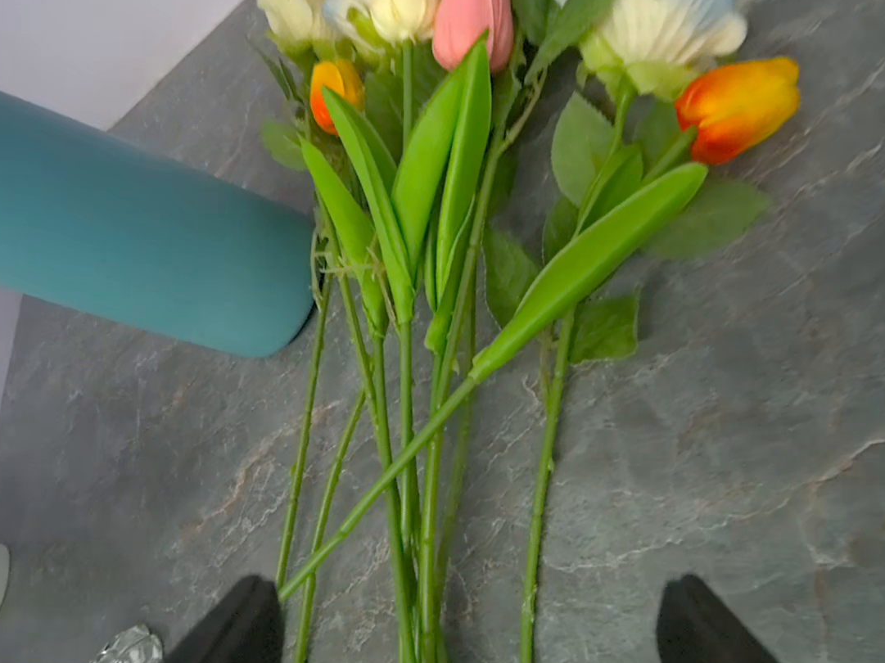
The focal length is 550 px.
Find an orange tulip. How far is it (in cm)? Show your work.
Location: (741, 101)
Edge pixels: (727, 65), (758, 143)
Size in pixels = sqrt((758 - 727)^2 + (143 - 65)^2) = 84 px
Actual size: about 3.0 cm
Distance = focal length * actual size / size in pixels = 550 * 3.0 / 84 = 19.6 cm
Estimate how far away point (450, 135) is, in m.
0.232
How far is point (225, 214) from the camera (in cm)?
31.1
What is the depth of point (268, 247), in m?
0.329
